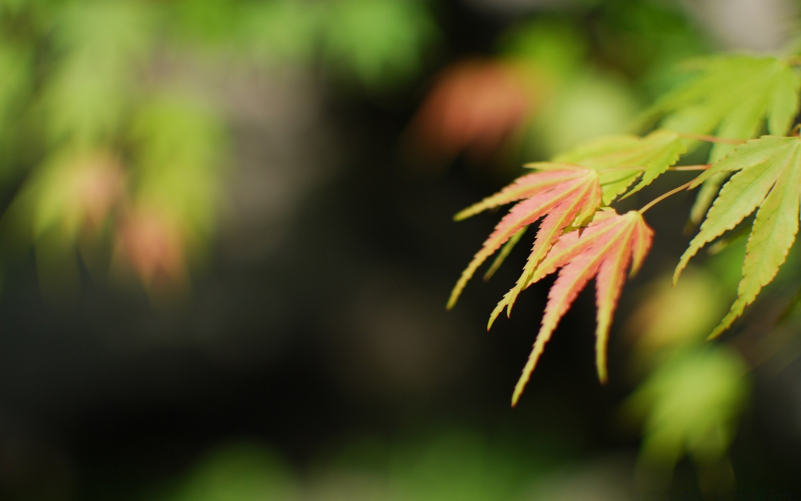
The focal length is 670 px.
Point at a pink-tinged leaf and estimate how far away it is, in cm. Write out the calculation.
Position in the image: (580, 269)
Edges: (512, 405), (633, 211)
Apparent size = √((633 - 512)² + (405 - 211)²) = 229 px
True size ≈ 4.5 cm
Distance = focal length × true size / apparent size = 670 × 4.5 / 229 = 13.2 cm
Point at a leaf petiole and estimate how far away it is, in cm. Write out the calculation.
Position in the image: (710, 138)
Edges: (676, 134), (744, 142)
Apparent size = √((744 - 676)² + (142 - 134)²) = 68 px
True size ≈ 1.5 cm
Distance = focal length × true size / apparent size = 670 × 1.5 / 68 = 14.8 cm
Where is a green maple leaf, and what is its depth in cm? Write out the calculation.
Position in the image: (622, 159)
Edges: (526, 165), (685, 150)
Apparent size = √((685 - 526)² + (165 - 150)²) = 160 px
True size ≈ 3.5 cm
Distance = focal length × true size / apparent size = 670 × 3.5 / 160 = 14.7 cm
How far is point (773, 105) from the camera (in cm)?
15.8
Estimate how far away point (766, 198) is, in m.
0.125
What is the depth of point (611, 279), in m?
0.136
